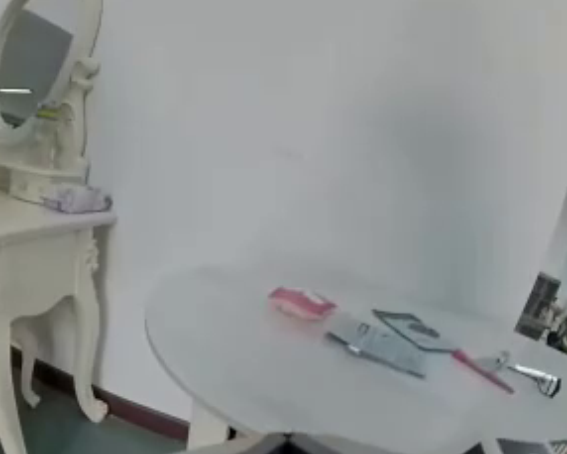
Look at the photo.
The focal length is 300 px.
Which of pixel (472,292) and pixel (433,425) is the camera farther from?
pixel (472,292)
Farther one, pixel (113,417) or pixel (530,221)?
pixel (113,417)
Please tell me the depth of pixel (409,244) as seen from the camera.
about 76.0 centimetres
